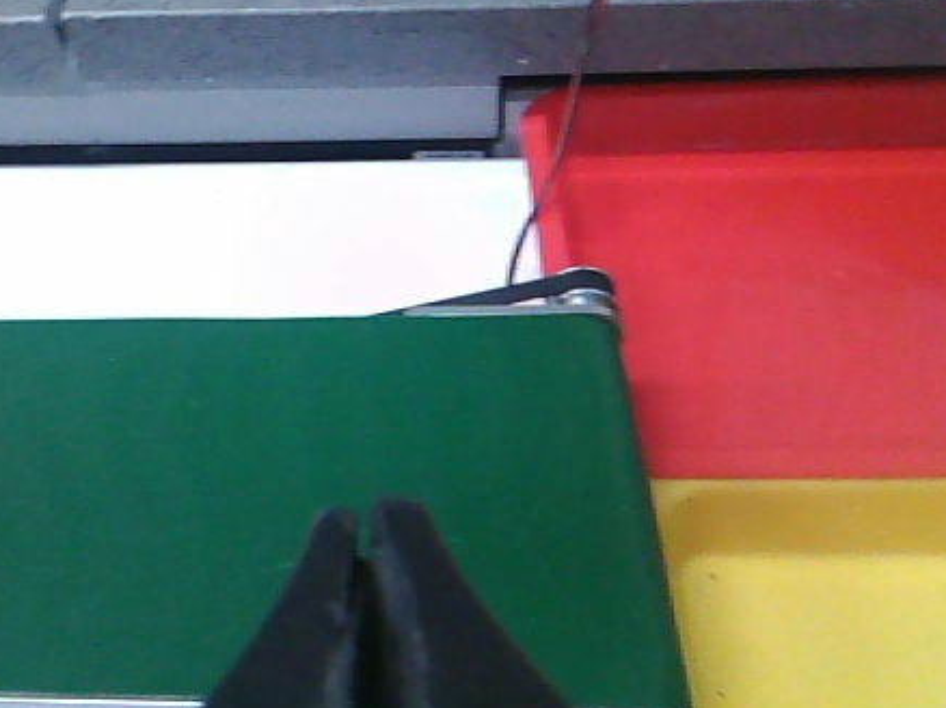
what's the side-to-side gap from the fingers to the yellow tray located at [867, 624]
[cm] Just the number. Use signs: + is right.
17.0

camera image wise should i go up or down to be aiming at the yellow tray
down

What's the z-distance of the yellow tray from the camera in cm? Just the number.
36.9

